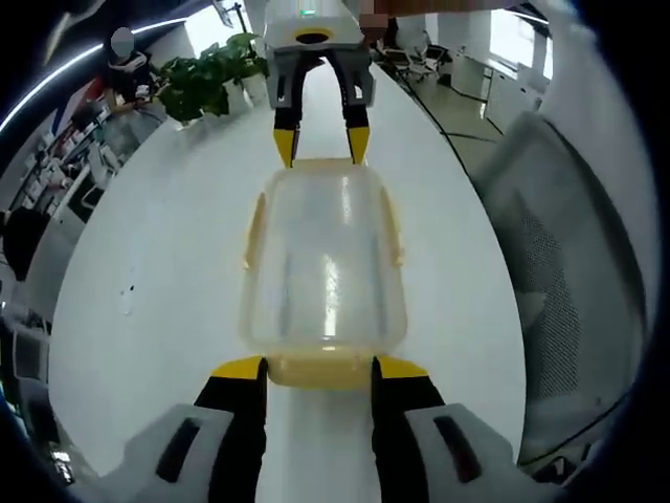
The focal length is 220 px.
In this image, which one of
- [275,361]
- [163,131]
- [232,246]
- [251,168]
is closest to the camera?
[275,361]

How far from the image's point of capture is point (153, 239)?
335 mm

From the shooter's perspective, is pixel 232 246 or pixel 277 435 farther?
pixel 232 246

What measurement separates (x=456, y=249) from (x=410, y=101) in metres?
0.51

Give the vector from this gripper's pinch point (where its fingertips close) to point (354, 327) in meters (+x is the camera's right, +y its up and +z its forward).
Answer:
(0.023, -0.012, 0.059)

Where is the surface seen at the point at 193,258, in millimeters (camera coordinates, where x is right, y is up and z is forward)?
(-210, -6, 295)

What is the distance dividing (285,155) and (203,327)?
225 mm

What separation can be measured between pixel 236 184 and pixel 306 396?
356 mm

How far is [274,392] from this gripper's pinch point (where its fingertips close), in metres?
0.12

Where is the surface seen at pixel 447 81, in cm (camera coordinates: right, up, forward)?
(195.1, 286.9, 243.6)

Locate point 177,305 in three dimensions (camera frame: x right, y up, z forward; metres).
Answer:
(-0.218, -0.073, 0.257)

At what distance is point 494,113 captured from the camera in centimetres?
169.1

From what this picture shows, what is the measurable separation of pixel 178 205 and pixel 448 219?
0.49 metres

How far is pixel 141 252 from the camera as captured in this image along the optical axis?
12.80 inches

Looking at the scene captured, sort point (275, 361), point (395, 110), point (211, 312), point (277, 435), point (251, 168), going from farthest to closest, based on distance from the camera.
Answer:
point (395, 110) > point (251, 168) > point (211, 312) > point (277, 435) > point (275, 361)

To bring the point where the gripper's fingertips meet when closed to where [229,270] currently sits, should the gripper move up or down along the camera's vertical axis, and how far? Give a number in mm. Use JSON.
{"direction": "up", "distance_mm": 28}

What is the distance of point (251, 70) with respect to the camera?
0.46 m

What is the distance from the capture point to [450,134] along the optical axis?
171.3 cm

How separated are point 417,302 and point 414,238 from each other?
0.08 metres

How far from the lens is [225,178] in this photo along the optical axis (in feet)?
1.26

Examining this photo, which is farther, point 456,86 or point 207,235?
point 456,86

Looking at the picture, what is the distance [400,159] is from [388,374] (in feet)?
1.16

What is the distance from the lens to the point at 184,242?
1.030ft

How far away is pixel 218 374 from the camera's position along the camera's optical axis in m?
0.08

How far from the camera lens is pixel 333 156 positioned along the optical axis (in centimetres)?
37.2

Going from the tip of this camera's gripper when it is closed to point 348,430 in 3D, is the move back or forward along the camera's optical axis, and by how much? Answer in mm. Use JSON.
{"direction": "forward", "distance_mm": 41}

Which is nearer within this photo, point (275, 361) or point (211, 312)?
point (275, 361)
